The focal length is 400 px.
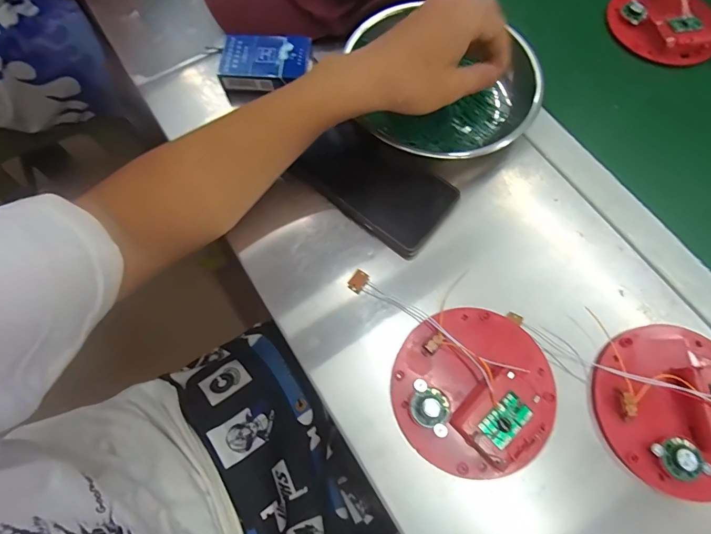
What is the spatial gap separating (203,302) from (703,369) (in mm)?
477

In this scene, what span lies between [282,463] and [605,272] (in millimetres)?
357

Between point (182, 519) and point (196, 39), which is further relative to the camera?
point (196, 39)

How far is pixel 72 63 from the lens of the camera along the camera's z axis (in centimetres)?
67.6

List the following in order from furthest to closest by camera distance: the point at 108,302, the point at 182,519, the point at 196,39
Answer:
the point at 196,39
the point at 182,519
the point at 108,302

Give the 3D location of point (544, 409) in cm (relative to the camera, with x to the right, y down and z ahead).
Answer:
(13.7, 10.3, 29.2)

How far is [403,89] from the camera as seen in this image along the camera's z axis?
0.295 meters

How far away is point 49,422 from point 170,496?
16.1cm

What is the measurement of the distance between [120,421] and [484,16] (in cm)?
48.7

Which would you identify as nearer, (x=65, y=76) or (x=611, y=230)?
(x=611, y=230)

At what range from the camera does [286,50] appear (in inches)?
15.79

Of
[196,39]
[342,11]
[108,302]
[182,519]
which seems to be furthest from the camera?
[196,39]

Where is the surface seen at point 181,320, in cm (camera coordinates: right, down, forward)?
(-20.2, 6.1, 46.9)

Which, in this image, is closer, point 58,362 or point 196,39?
point 58,362

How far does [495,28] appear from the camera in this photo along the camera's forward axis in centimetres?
31.0

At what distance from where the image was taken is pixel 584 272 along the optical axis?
35.0 centimetres

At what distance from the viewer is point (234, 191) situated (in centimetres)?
34.2

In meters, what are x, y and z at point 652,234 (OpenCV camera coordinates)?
(0.271, -0.030, 0.364)

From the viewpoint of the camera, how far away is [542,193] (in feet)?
1.205

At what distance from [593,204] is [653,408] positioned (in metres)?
0.179

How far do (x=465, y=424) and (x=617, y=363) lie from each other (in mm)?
132

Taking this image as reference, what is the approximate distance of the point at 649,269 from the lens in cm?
35.2

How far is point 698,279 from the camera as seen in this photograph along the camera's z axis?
1.141 feet
